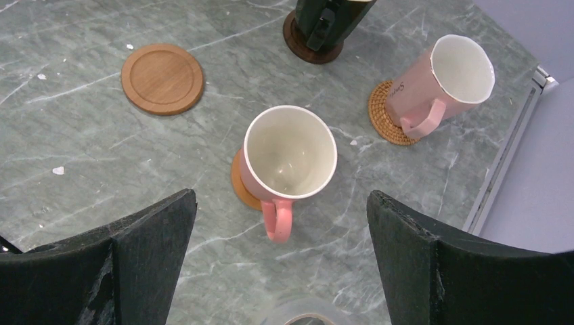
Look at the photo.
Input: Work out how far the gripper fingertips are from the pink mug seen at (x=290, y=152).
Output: ~17.9 centimetres
